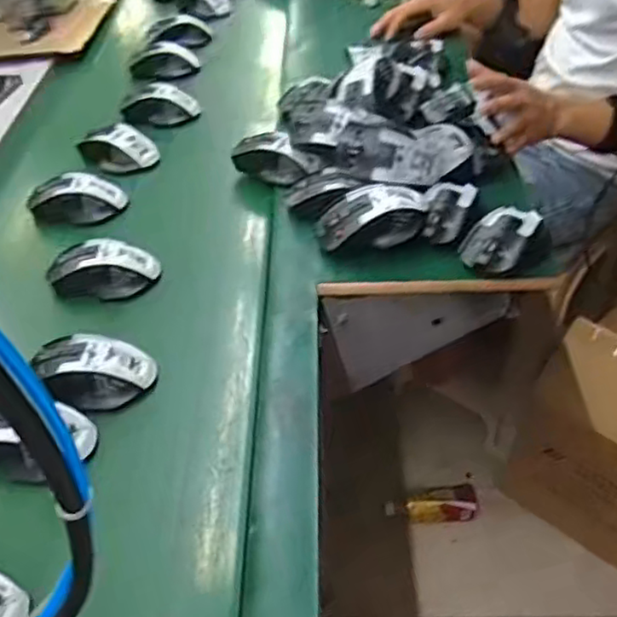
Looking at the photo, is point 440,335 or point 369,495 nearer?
point 440,335

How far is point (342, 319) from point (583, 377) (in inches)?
23.47

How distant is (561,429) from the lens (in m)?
1.139

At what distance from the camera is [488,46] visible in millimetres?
1251

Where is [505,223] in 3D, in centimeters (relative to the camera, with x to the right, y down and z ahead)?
(19.8, -7.8, 68.4)

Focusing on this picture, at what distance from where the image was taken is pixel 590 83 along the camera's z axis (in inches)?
42.87

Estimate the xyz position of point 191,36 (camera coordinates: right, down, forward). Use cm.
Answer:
(-21.2, -47.2, 127.7)

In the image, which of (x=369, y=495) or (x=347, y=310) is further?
(x=369, y=495)

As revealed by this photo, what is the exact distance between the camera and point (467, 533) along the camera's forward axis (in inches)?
49.06

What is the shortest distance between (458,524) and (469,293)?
0.753 metres

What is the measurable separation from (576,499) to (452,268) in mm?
731

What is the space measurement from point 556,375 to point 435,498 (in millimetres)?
350

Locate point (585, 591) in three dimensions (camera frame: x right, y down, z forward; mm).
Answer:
(534, 543, 1168)

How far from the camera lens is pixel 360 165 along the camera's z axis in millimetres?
730

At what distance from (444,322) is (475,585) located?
74.0 cm

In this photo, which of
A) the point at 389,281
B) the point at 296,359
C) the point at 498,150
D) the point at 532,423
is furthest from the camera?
the point at 532,423

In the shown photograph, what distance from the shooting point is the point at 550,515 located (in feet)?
4.023

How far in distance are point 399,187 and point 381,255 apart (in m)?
0.078

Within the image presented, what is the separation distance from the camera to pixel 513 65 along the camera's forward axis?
1.282m

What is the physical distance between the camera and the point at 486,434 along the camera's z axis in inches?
56.43

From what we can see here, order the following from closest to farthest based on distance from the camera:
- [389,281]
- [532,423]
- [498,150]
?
[389,281]
[498,150]
[532,423]

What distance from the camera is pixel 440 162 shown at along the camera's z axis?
0.765 metres

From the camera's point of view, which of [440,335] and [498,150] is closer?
[440,335]
